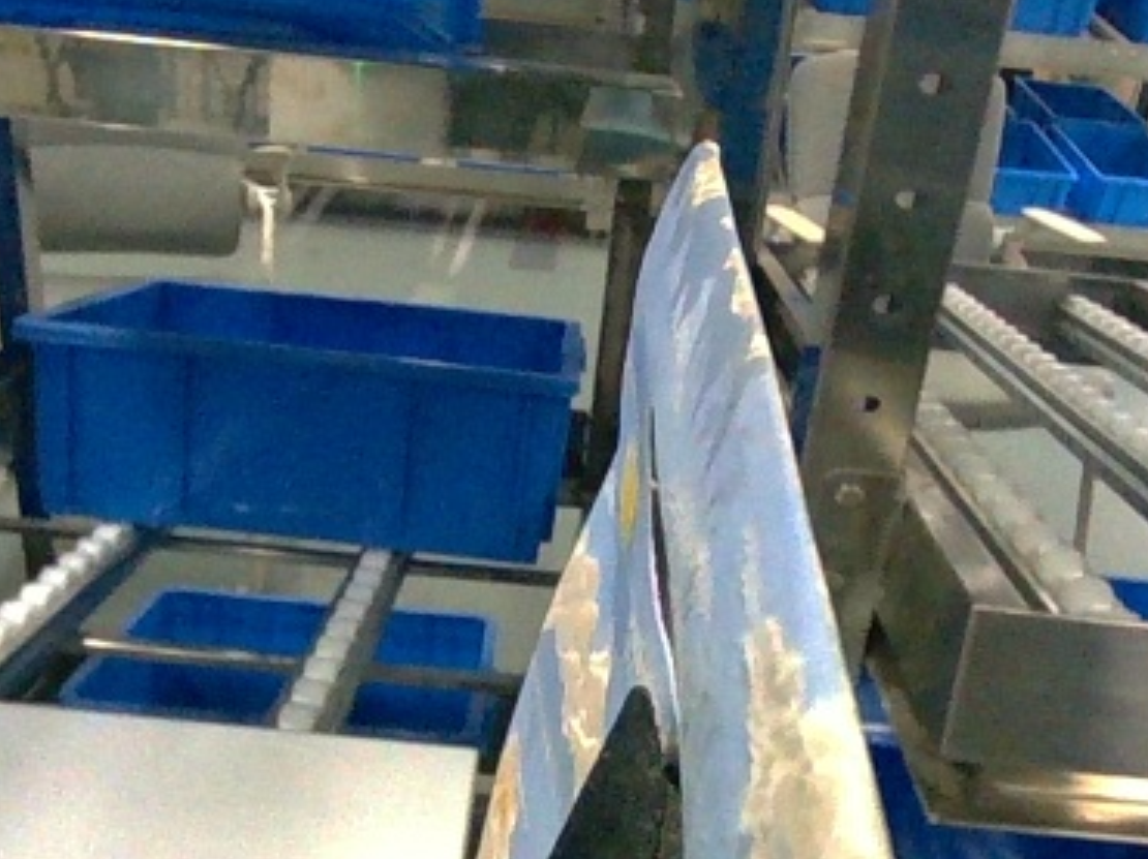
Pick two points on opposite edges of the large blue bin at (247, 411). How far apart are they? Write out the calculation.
Real span ~ 44.0 cm
Endpoints: (38, 390), (566, 443)
Span in the image = sqrt((566 - 38)**2 + (443 - 390)**2) = 531 px
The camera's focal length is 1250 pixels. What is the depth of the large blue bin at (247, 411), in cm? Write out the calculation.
Distance from the camera = focal length * real span / span in the image = 1250 * 44.0 / 531 = 103.6 cm
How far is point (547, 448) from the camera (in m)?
1.031
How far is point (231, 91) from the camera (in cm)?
49.7
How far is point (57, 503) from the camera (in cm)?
105.5
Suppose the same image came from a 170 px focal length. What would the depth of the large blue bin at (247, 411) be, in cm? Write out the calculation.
Distance from the camera = focal length * real span / span in the image = 170 * 44.0 / 531 = 14.1 cm
